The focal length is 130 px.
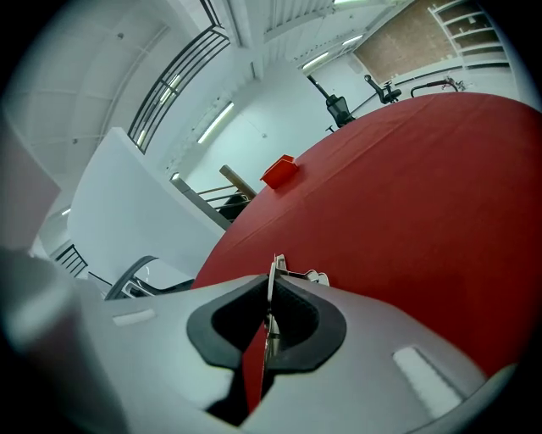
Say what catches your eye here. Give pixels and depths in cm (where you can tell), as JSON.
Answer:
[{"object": "red table", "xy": [407, 195]}, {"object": "small red box", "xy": [279, 170], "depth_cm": 45.6}]

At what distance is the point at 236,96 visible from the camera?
252.8 cm

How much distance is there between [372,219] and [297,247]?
110 mm

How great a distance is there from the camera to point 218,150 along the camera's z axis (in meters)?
3.140

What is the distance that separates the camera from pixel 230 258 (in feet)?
1.156

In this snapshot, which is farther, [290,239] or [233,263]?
[233,263]

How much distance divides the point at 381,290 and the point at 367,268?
25mm

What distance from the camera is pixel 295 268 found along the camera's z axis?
0.163 m

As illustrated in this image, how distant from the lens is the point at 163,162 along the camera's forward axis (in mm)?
2372

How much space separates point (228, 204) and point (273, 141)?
2039 millimetres

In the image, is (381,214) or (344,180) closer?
(381,214)

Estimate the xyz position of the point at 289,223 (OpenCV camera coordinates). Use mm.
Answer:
(36, 21, 257)

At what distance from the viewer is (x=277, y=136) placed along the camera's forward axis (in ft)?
10.000

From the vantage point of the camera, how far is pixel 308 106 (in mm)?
2699

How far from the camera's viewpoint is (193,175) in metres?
3.361

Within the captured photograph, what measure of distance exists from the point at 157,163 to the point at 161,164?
0.617ft

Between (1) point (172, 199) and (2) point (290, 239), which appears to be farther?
(1) point (172, 199)

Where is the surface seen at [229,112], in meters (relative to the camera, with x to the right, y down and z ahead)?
(-1.082, -2.576, 2.711)
